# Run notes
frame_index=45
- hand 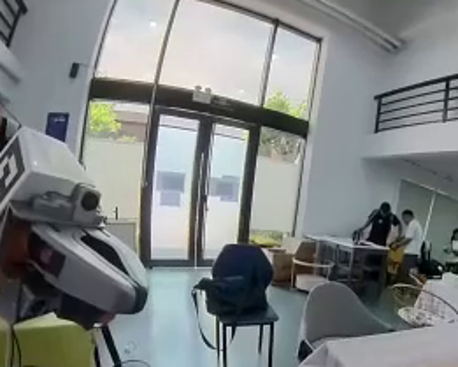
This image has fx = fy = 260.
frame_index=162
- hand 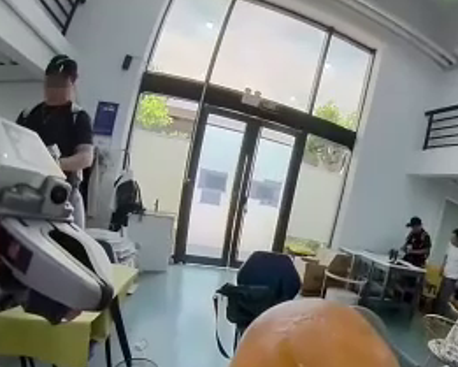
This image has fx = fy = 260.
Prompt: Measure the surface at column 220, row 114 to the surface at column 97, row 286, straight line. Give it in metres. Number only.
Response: 4.28

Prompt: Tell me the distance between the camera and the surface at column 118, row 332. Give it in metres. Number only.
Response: 1.24

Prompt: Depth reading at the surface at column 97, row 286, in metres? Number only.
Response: 0.20

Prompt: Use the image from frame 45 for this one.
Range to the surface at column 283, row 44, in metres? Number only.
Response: 4.85

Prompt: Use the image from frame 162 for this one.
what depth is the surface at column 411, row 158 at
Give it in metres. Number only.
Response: 4.35

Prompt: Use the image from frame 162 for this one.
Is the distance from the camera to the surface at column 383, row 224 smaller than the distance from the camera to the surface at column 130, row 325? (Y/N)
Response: N.

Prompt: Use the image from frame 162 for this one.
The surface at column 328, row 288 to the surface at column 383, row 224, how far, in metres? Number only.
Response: 1.86

